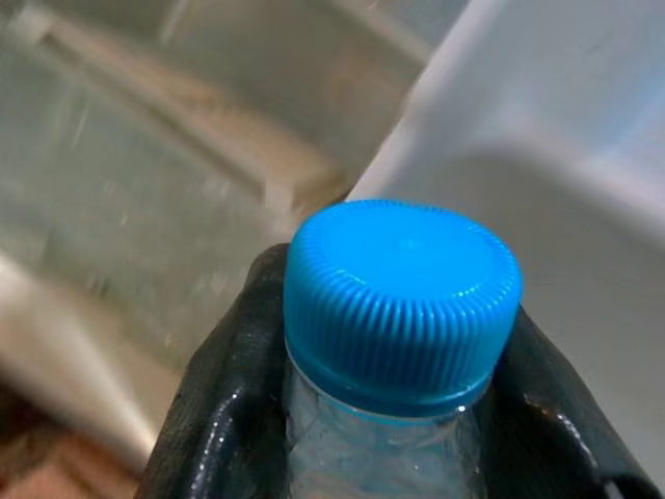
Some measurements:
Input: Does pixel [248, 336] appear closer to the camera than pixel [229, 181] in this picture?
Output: Yes
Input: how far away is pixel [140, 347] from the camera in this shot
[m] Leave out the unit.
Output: 0.427
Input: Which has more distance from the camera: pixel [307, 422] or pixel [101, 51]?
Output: pixel [101, 51]
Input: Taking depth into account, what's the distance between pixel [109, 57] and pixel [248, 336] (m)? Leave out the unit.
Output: 0.366
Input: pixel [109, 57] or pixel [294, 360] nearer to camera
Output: pixel [294, 360]
